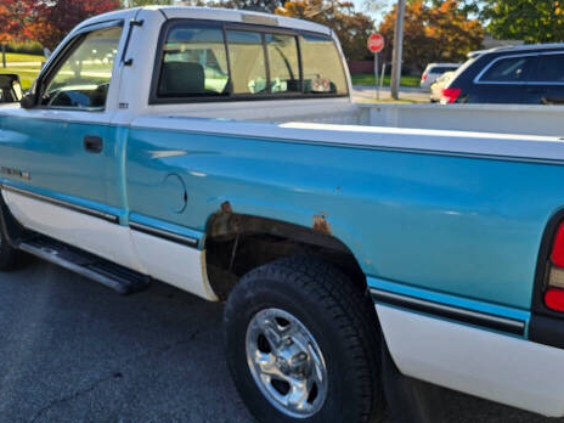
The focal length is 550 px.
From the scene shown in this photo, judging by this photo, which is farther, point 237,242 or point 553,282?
point 237,242

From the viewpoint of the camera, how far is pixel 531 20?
33751 millimetres

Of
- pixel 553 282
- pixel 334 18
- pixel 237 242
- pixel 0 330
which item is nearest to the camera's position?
pixel 553 282

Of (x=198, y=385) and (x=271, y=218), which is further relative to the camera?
(x=198, y=385)

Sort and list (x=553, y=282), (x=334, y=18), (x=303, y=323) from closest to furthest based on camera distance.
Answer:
(x=553, y=282)
(x=303, y=323)
(x=334, y=18)

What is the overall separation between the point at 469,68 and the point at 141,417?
6721 mm

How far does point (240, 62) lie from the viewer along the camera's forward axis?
3.68 meters

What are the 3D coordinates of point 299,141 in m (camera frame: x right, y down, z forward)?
(0.07, -0.28, 2.25)

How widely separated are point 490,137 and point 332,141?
610mm

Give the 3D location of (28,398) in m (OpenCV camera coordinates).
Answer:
(-1.32, 0.97, 3.05)

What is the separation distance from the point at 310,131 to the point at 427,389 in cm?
112

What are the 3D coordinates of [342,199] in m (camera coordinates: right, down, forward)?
(0.23, -0.04, 2.09)

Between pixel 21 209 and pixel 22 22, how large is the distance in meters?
26.9

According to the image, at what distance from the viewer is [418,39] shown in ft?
136

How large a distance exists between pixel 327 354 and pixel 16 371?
6.61 ft

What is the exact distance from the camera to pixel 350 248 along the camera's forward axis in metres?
2.12

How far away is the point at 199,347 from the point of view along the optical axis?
354 cm

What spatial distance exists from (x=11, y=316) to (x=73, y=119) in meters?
1.52

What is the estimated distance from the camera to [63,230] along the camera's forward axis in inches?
150

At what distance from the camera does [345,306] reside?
7.31ft

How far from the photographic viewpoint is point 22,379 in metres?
3.23

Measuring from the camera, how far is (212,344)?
11.7ft
